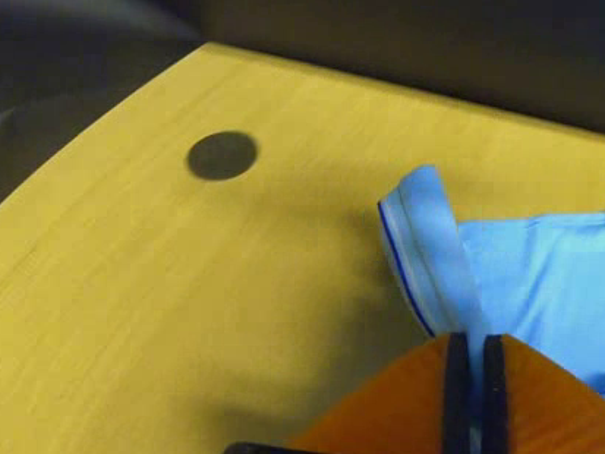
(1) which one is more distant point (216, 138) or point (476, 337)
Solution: point (216, 138)
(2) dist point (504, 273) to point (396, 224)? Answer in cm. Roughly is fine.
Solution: 9 cm
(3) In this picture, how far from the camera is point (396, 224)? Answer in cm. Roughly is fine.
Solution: 20 cm
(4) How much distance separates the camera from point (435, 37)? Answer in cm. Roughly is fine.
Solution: 27 cm
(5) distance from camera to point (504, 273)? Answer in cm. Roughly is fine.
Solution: 24 cm
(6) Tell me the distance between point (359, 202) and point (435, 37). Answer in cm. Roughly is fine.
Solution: 13 cm
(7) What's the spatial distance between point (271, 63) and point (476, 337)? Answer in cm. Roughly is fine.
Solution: 34 cm
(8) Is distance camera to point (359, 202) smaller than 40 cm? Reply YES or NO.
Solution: YES
